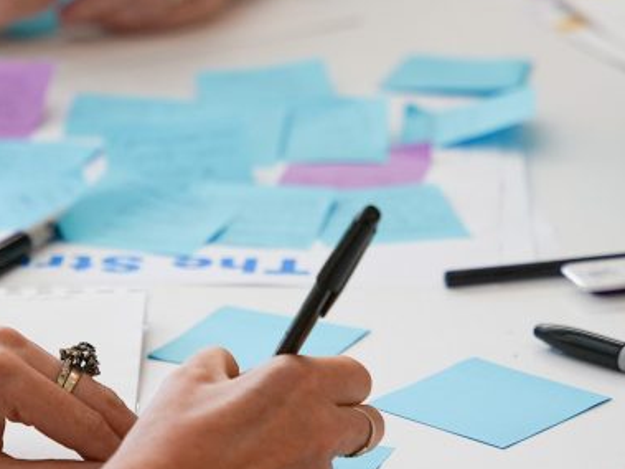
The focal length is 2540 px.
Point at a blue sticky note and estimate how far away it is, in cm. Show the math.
Location: (488, 402)
Endpoints: (375, 400), (609, 400)
Apparent size = 609 − 375 = 234 px
Actual size ≈ 10.3 cm
Distance from the camera = focal length × actual size / apparent size = 2540 × 10.3 / 234 = 111.8 cm
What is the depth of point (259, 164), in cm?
142.8
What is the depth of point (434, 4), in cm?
175.1
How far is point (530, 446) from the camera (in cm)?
107.7
